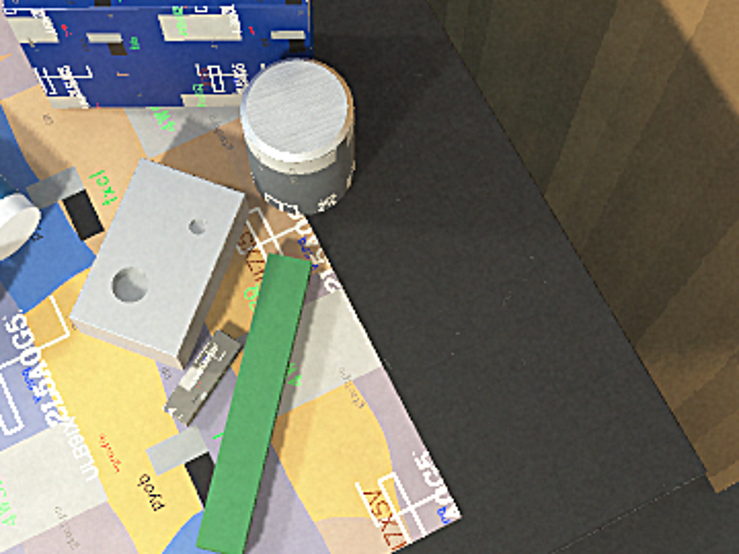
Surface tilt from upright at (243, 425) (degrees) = 90
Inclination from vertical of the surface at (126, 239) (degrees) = 90
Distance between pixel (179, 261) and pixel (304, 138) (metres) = 0.126
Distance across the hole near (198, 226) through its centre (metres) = 0.012
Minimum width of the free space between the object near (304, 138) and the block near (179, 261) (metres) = 0.014
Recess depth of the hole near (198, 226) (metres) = 0.006
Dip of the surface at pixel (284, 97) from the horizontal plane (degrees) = 0
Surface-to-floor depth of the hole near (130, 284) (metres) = 0.014
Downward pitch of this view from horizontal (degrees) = 73
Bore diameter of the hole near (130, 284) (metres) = 0.025
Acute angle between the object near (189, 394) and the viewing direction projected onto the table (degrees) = 31
